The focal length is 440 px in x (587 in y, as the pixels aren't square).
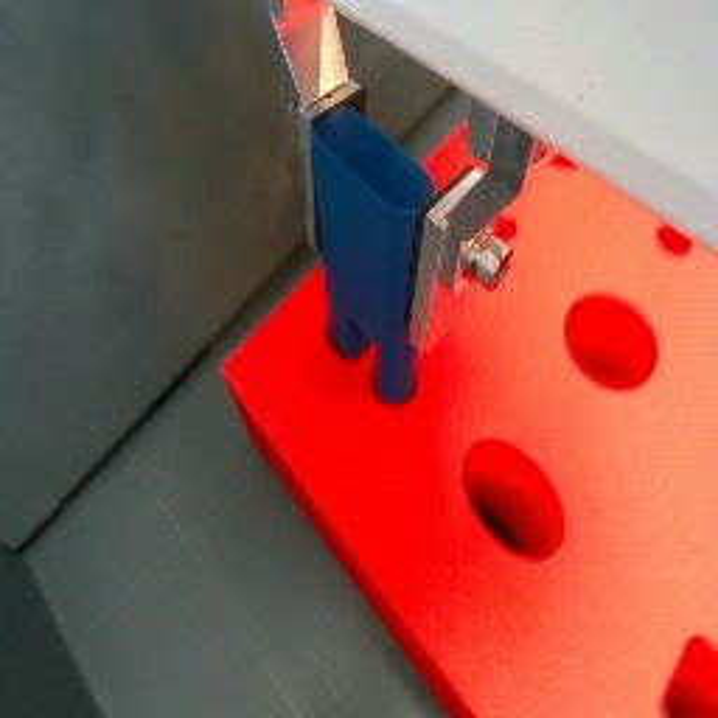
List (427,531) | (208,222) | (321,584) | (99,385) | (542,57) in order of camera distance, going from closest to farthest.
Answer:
1. (542,57)
2. (427,531)
3. (321,584)
4. (99,385)
5. (208,222)

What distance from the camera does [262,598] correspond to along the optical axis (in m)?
0.19

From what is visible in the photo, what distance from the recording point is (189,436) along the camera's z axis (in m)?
0.22

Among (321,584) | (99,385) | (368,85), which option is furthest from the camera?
(368,85)

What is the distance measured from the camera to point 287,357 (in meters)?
0.18

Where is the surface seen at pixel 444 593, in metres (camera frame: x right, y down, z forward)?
(0.030, 0.056, 0.141)

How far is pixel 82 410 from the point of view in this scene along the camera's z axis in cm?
21.0

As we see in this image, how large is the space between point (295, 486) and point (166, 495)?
0.07 meters

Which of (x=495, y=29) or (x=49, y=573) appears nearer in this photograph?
(x=495, y=29)

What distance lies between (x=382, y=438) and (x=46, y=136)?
0.18 m

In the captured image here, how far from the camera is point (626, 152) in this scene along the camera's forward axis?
6.2 cm

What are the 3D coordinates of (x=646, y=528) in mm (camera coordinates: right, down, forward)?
(99, 42, 146)

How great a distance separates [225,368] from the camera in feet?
0.60

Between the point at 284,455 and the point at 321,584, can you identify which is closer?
the point at 284,455

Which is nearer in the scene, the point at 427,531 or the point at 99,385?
the point at 427,531

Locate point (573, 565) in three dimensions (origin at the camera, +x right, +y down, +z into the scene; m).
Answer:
(0.073, 0.050, 0.142)

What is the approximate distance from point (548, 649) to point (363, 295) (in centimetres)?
9.9

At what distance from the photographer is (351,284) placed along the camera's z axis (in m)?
0.14

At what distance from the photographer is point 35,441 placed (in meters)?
0.20

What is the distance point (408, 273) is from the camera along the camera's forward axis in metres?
0.12

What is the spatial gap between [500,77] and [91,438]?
217 mm

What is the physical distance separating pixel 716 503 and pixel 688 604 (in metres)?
0.03

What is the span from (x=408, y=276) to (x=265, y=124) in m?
0.17
